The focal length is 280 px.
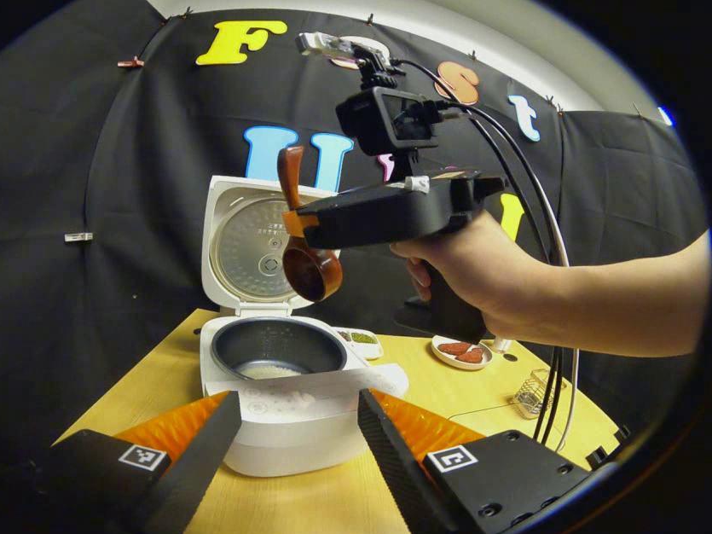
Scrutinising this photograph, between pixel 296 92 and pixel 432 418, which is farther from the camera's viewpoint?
pixel 296 92

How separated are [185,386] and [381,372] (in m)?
0.352

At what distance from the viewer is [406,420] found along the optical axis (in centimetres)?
11.1

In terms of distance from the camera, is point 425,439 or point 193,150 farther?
point 193,150

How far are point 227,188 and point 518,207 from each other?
96.1 cm

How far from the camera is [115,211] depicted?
22.78 inches

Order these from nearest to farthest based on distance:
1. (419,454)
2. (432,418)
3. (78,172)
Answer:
(419,454) < (432,418) < (78,172)

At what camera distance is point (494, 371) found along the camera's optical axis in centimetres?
68.6

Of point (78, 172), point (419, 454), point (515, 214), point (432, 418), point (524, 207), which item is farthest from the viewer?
point (515, 214)

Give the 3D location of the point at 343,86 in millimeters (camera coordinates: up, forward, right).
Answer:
(646, 688, -1)

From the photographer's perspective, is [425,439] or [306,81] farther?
[306,81]

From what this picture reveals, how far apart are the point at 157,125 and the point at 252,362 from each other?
82.0 cm

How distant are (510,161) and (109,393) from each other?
4.166 feet

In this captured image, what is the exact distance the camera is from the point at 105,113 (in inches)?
17.50

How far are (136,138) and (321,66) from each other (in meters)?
0.656

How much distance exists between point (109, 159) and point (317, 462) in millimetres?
1013

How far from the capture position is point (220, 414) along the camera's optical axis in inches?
4.06

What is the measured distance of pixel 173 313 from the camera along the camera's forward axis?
2.322 feet

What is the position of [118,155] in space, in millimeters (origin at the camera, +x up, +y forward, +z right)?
(416, 539, -712)

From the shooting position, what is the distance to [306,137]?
0.701 metres

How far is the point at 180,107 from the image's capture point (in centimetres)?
56.8

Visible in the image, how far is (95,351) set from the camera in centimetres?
59.1

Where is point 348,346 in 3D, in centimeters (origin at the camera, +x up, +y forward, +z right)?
(-14.5, 42.1, -0.9)
